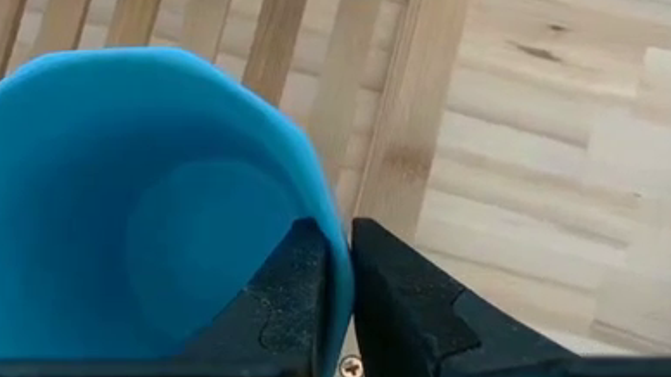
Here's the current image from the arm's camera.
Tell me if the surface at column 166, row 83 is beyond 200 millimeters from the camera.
no
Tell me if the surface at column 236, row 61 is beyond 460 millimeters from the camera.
no
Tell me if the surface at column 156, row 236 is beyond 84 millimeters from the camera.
yes
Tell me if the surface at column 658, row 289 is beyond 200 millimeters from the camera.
yes
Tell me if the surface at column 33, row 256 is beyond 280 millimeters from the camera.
no
